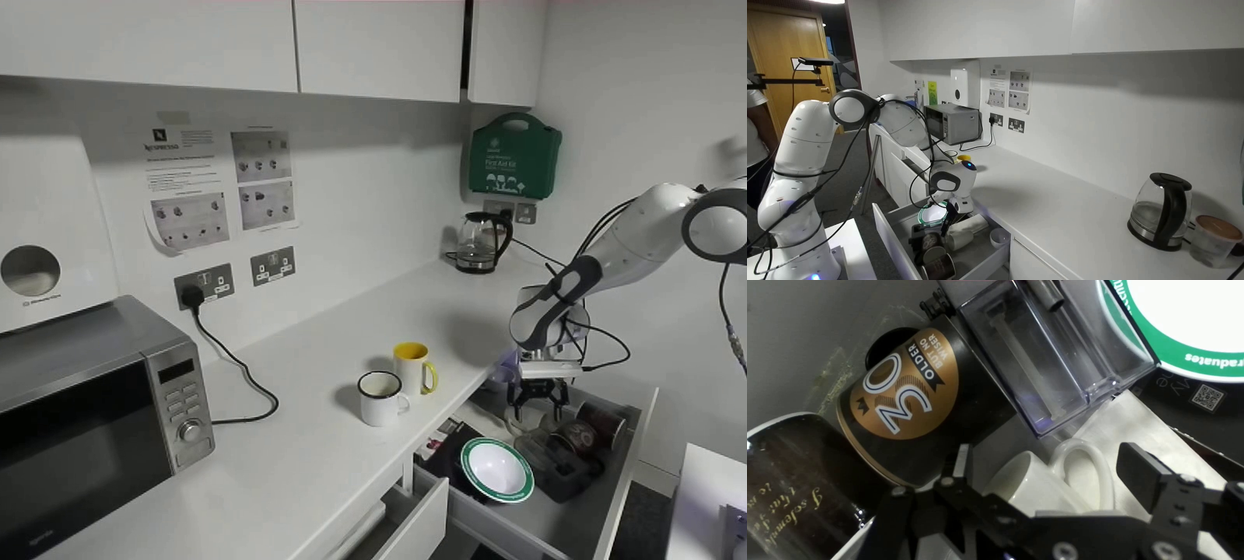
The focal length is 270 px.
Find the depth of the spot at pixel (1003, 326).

18.3 cm

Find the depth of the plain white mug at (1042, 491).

17.6 cm

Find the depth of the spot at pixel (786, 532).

16.4 cm

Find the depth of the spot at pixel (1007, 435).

23.8 cm

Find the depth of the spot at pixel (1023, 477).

17.9 cm

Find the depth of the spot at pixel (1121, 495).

21.2 cm

